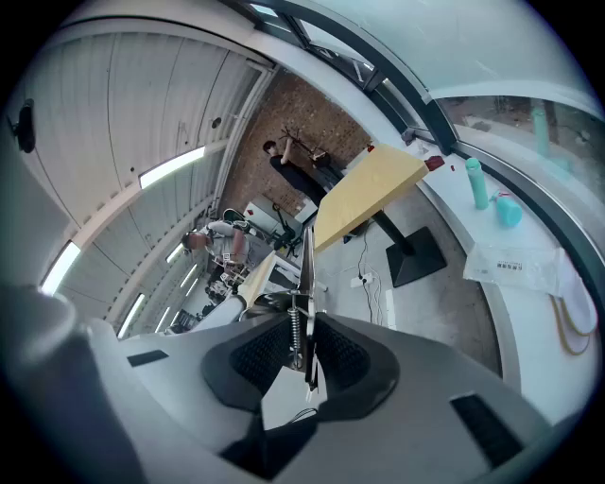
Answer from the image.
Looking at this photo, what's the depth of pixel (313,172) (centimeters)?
301.3 cm

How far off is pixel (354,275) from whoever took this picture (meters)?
1.389 m

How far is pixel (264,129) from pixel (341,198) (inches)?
117.8 in

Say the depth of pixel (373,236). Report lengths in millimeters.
1469 mm

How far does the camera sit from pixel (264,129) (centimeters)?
255.6 cm

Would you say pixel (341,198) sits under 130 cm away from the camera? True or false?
true

